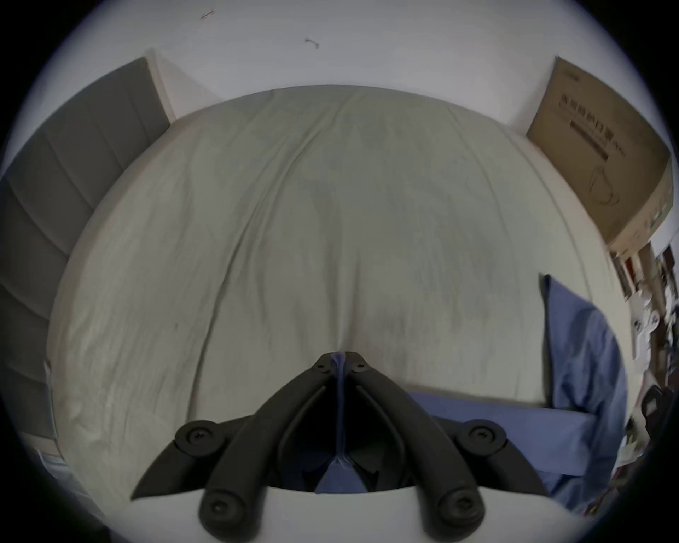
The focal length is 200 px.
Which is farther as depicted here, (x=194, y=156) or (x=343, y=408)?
(x=194, y=156)

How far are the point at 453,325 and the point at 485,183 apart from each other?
227 millimetres

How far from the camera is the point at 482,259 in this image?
16.0cm

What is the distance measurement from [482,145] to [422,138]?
174 mm

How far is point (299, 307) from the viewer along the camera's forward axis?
0.135m

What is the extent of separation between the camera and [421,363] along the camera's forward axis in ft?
0.393

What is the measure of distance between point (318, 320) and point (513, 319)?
0.170 metres

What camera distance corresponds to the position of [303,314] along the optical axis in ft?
0.437

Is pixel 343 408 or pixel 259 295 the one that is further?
pixel 259 295

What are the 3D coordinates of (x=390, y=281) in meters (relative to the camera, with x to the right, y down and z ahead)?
(0.037, 0.007, 0.146)

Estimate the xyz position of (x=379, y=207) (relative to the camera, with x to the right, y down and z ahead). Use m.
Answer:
(0.038, -0.061, 0.181)

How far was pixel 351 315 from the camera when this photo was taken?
134 millimetres

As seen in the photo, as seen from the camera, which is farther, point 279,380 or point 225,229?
point 225,229

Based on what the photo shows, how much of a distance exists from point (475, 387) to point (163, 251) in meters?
0.301

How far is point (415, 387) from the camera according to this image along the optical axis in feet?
0.369

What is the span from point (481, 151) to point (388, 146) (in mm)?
213

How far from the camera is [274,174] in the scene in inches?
7.96

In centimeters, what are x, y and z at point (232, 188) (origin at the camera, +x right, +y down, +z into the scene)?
(-12.0, -9.3, 19.2)

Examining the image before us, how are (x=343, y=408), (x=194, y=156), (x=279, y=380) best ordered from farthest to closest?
(x=194, y=156), (x=279, y=380), (x=343, y=408)

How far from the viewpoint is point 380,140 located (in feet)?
0.817

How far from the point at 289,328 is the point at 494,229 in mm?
229

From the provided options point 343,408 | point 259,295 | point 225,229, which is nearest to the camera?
point 343,408

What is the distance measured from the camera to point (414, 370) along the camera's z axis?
118mm
